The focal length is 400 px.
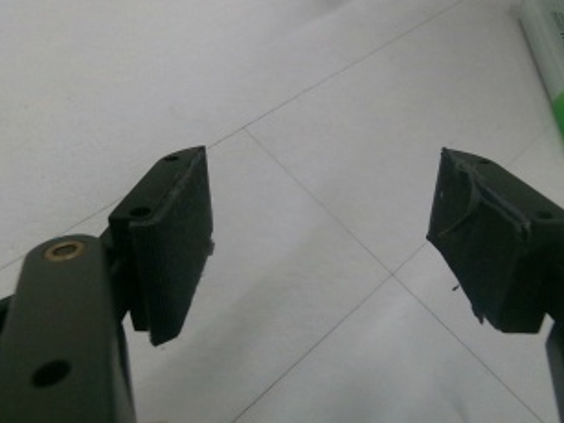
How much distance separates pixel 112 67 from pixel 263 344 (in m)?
0.153

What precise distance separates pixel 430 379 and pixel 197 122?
141mm

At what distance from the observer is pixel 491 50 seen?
0.723 feet

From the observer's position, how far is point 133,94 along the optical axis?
0.624ft

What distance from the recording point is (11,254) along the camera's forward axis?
14.7 cm

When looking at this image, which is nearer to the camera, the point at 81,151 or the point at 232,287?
the point at 232,287

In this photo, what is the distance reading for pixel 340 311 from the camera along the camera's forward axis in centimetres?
14.2

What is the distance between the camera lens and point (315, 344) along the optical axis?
0.136 m

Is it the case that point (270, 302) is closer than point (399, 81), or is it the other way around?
point (270, 302)

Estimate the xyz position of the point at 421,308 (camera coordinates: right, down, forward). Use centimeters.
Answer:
(5.1, 3.5, 14.4)

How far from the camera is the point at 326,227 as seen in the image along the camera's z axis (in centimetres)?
15.9

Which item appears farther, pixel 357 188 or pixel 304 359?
pixel 357 188

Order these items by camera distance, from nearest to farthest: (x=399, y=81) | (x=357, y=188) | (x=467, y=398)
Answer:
(x=467, y=398) < (x=357, y=188) < (x=399, y=81)

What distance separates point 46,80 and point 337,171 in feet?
0.472

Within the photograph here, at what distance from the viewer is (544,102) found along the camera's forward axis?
0.661 ft

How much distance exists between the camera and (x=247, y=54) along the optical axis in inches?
8.22

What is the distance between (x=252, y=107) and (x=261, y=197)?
0.166ft

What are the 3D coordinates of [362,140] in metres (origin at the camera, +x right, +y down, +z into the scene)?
(0.037, -0.033, 0.183)

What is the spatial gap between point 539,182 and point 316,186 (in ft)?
0.332

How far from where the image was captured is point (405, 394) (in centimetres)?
12.9

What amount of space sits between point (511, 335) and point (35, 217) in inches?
7.20

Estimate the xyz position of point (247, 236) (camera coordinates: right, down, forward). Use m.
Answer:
(-0.013, 0.010, 0.156)

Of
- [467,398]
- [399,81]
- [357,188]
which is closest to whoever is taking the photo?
[467,398]
